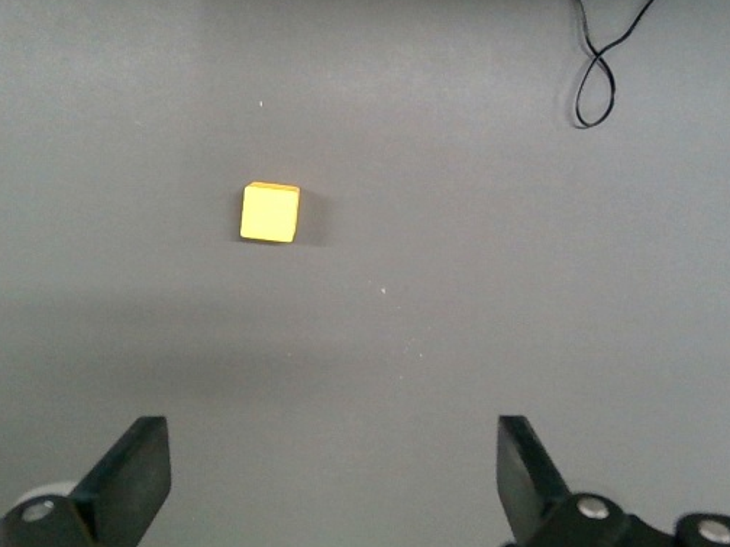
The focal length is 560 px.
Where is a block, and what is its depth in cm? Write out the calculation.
Position in the image: (270, 203)
Edges: (266, 241), (272, 185)
Size in pixels = √((272 − 266)² + (241 − 185)²) = 56 px
True size ≈ 5.5 cm
Distance from the camera = focal length × true size / size in pixels = 560 × 5.5 / 56 = 55.0 cm
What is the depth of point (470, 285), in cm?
62.1
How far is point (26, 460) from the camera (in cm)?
62.7
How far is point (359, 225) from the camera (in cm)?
60.3
